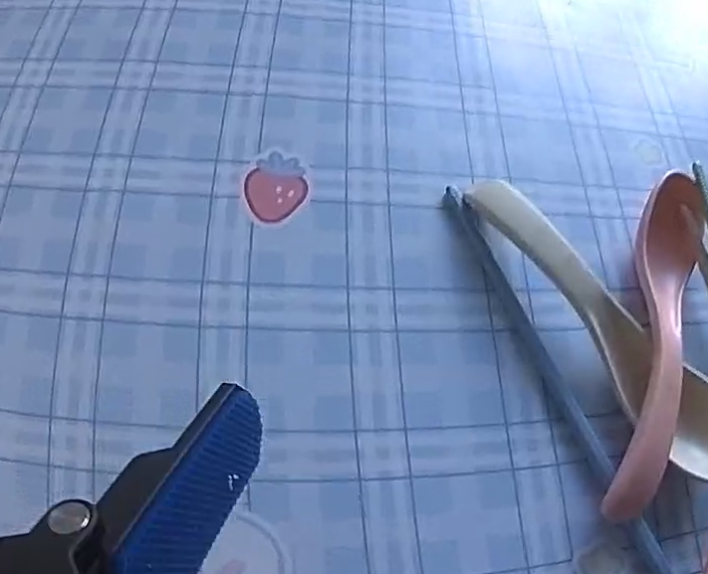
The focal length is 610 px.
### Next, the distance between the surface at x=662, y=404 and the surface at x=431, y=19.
~20.9 centimetres

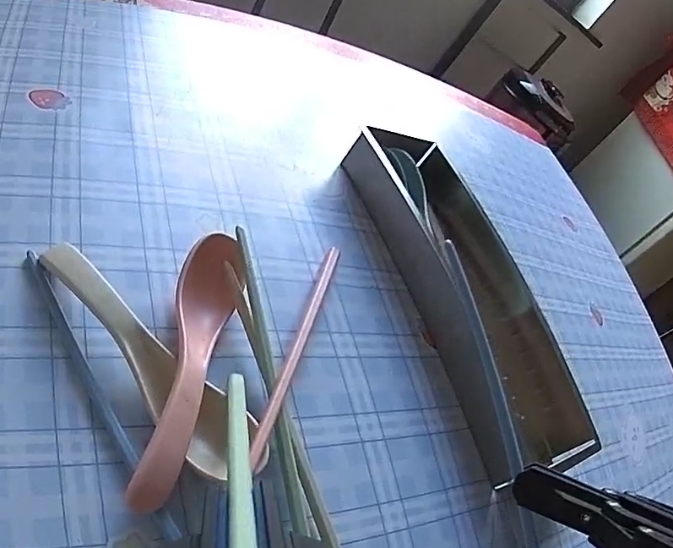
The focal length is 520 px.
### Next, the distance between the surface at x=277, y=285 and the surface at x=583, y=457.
~22.9 centimetres

